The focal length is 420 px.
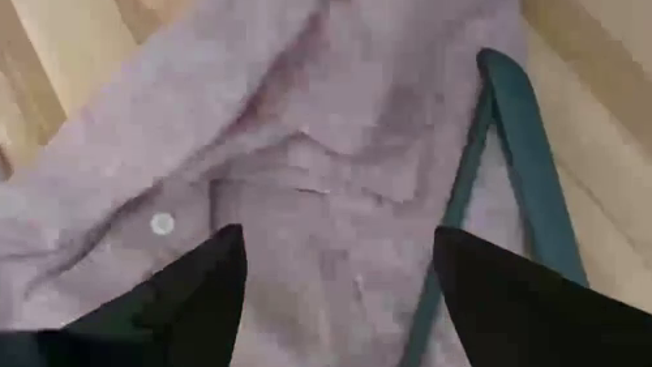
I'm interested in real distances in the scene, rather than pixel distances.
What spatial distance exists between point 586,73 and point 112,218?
26.5cm

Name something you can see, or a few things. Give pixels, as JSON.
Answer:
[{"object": "green hanger", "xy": [518, 184]}]

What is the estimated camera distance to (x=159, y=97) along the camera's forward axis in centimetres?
21.3

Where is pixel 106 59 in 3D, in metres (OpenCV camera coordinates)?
(-0.150, -0.084, 0.278)

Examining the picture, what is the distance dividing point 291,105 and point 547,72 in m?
0.14

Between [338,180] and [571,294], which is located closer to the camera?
[571,294]

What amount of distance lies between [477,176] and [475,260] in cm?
14.1

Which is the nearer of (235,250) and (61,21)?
(235,250)

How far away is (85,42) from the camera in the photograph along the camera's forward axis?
0.28m

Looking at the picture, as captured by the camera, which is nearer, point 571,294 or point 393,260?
point 571,294

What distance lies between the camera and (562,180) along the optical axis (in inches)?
8.69

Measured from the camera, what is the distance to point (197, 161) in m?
0.22

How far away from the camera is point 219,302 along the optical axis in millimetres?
79

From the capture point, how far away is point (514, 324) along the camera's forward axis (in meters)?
0.08

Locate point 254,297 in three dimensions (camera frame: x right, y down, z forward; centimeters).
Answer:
(-3.6, 5.7, 21.2)

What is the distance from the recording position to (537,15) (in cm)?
23.9

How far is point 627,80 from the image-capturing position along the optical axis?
22.5 cm

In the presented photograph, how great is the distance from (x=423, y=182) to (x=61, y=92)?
0.804 ft
